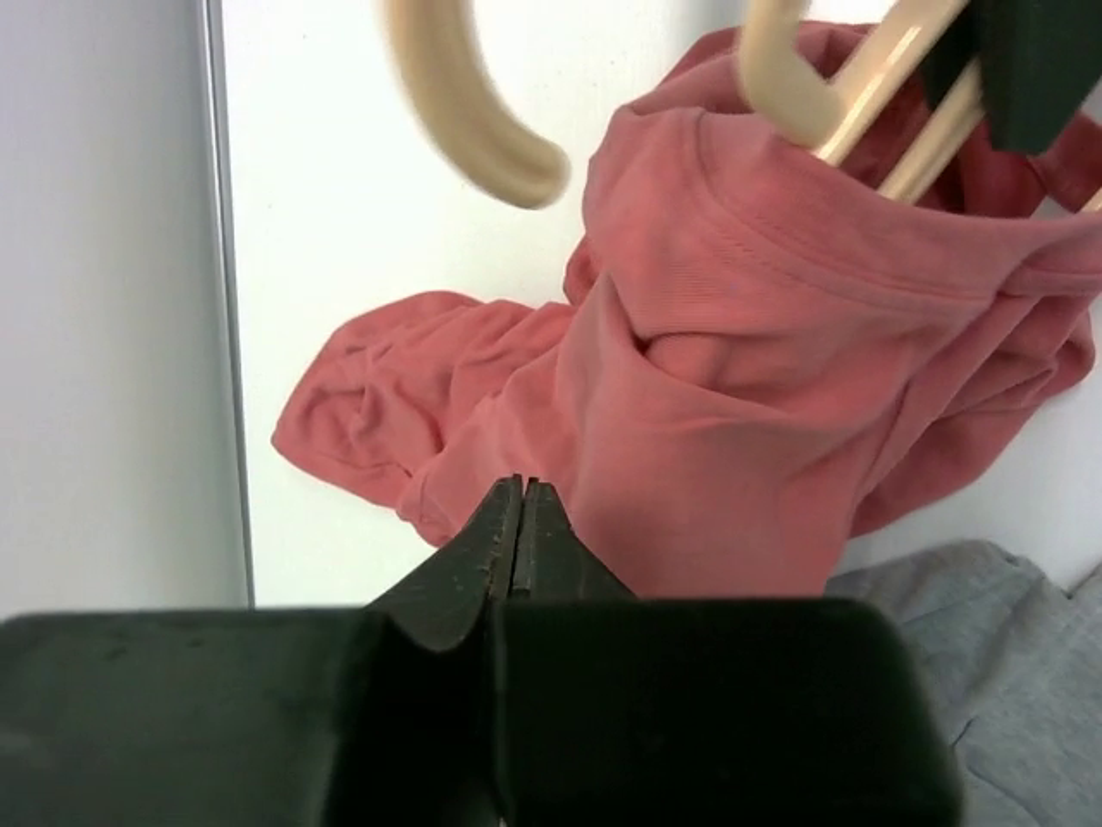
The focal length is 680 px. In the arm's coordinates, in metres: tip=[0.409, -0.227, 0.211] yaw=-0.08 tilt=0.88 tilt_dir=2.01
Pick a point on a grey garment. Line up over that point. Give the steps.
Grey garment: at (1004, 645)
Spot straight below the gripper: (582, 475)
Error right in the image ≈ 0.104 m
Error up in the image ≈ -0.093 m
Image right, in the arm's axes = (cos(yaw), sin(yaw)) = (cos(-0.08), sin(-0.08)) = (0.997, -0.080)
Image up, in the arm's axes = (-sin(yaw), cos(yaw)) = (0.080, 0.997)
Move = error right × image right + error up × image up = 0.104 × (0.997, -0.080) + (-0.093) × (0.080, 0.997) = (0.096, -0.101) m
New position = tip + move = (0.409, -0.227) + (0.096, -0.101) = (0.505, -0.328) m
Distance to move = √(0.096² + (-0.101)²) = 0.139 m
Already lined up (within 0.02 m)? 0.139 ≥ 0.02, so no
